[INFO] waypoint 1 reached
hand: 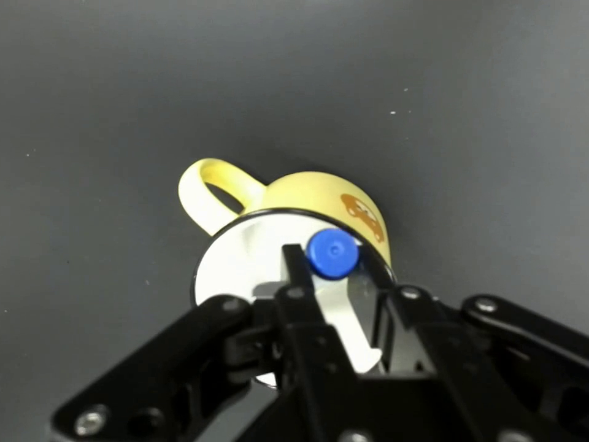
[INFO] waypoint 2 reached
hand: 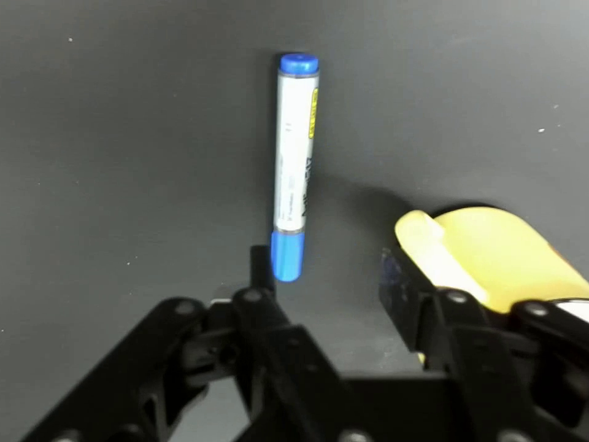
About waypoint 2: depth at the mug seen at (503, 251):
0.218 m.
